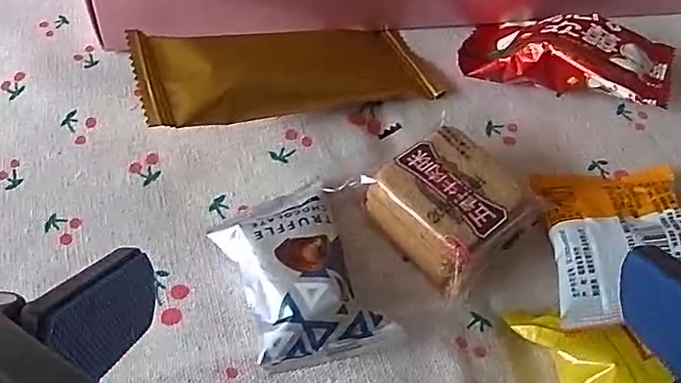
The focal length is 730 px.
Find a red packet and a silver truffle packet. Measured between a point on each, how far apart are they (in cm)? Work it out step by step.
Red packet: pixel (574, 56), depth ≈ 24.4 cm
Silver truffle packet: pixel (309, 278), depth ≈ 18.7 cm
Offset across the image ≈ 10.4 cm
Depth offset = 24.4 - 18.7 = 5.7 cm
Distance = √(offset across the image² + depth offset²) = √(10.4² + 5.7²) = 11.9 cm
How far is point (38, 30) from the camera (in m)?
0.265
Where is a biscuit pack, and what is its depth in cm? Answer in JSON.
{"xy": [443, 211], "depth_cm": 20.2}
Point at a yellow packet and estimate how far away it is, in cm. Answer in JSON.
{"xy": [577, 361], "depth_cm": 17.7}
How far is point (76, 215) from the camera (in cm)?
21.2
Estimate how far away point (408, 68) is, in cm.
26.6
